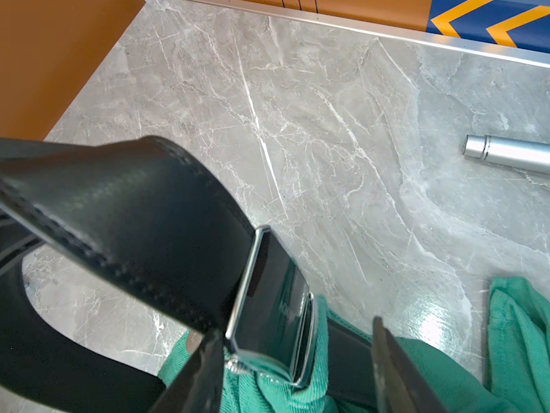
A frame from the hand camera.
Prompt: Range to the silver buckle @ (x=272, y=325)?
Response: Maybe 10.7 cm.

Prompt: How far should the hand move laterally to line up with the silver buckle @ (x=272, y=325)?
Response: I'd say 1.0 cm left.

